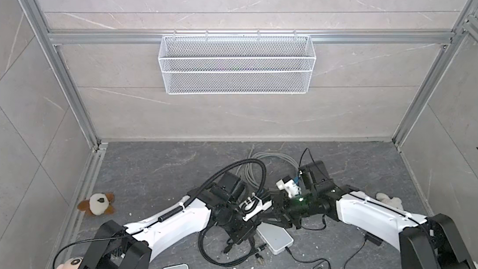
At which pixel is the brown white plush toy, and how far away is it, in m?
(98, 204), 1.019 m
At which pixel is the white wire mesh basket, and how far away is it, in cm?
(206, 56), 94.2 cm
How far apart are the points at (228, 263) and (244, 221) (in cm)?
18.6
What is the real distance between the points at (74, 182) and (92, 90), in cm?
34.2
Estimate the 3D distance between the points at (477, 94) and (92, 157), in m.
1.290
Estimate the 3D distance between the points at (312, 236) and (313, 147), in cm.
38.2
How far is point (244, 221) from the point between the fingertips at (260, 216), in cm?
10.2
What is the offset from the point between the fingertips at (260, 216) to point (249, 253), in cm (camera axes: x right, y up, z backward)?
-2.9, -11.5, -4.3
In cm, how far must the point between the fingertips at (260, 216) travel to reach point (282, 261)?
15.4
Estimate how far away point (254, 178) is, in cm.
111.6
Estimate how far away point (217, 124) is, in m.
1.212
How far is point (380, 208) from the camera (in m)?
0.600
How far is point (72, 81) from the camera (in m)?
1.065
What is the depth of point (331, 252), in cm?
94.9
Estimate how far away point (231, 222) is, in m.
0.765
